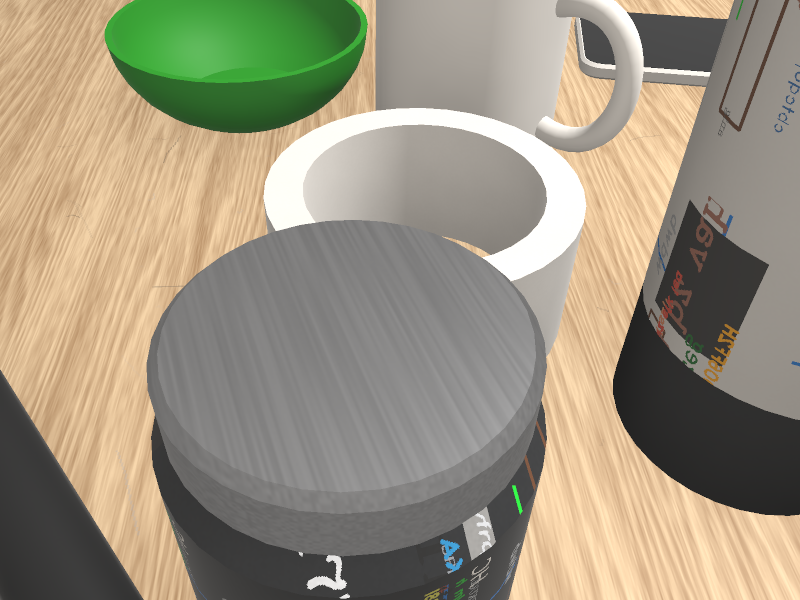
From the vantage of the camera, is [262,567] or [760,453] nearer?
[262,567]

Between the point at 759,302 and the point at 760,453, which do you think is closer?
the point at 759,302

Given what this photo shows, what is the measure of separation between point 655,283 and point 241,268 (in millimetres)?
118

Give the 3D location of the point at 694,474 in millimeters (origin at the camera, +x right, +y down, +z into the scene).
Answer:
(81, 48, 208)

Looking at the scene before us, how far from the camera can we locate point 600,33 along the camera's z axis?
16.57 inches

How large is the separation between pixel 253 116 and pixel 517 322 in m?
0.223

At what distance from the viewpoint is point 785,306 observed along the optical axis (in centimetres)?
16.3

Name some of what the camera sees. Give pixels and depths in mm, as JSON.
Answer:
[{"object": "mug", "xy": [501, 62], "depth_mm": 280}]

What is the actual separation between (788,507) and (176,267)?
0.698 feet

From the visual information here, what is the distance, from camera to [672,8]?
472 mm

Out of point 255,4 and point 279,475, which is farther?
point 255,4

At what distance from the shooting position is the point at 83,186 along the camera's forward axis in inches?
12.37

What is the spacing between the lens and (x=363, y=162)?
0.266 meters

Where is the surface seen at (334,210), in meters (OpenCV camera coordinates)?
(-0.023, -0.032, 0.269)

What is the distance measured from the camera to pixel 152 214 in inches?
11.85

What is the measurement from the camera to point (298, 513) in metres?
0.100

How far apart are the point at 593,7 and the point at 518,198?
7.5 cm

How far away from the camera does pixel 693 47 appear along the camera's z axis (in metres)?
0.410
